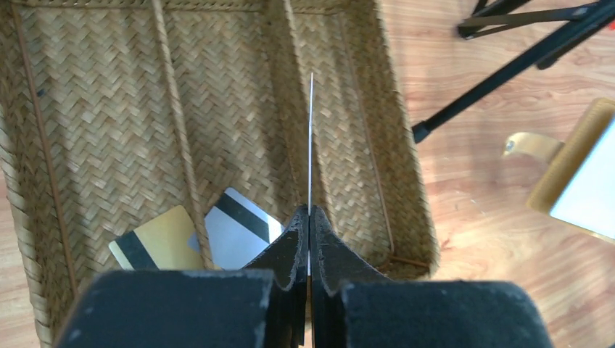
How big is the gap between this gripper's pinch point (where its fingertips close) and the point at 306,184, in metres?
0.105

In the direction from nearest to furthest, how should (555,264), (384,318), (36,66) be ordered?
(384,318) → (36,66) → (555,264)

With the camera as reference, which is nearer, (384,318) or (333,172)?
(384,318)

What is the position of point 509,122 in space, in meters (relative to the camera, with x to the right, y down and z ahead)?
(0.252, -0.070, 0.399)

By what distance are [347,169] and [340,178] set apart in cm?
1.2

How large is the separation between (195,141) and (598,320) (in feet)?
1.885

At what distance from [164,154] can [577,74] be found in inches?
23.14

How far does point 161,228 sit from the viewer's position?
0.736 ft

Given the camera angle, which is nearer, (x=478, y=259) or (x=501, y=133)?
(x=478, y=259)

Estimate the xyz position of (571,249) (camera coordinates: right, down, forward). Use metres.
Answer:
(0.356, 0.099, 0.427)

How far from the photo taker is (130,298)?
0.106 feet

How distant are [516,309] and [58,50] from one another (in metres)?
0.281

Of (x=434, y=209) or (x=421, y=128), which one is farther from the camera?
(x=434, y=209)

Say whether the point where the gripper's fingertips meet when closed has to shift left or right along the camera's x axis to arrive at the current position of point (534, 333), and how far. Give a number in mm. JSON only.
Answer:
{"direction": "right", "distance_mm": 23}

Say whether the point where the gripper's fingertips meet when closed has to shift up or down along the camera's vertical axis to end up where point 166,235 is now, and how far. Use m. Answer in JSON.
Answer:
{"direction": "down", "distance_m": 0.025}

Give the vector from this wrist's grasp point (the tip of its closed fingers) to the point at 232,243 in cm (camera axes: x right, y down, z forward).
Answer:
(-6.1, 3.4, 9.4)

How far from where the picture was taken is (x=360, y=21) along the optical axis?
278mm

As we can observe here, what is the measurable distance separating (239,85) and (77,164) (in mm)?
129

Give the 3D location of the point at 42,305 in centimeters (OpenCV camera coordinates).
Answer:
(-13.0, 6.2, 14.8)

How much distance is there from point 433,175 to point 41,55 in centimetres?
34.7

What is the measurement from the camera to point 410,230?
276 millimetres

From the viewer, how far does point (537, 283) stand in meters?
0.391

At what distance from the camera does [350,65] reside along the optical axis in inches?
11.82

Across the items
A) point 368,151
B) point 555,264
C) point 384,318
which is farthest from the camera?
point 555,264

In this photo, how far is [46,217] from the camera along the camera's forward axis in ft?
0.626

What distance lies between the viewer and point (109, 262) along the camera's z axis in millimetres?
211

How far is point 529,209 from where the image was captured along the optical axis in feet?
1.307
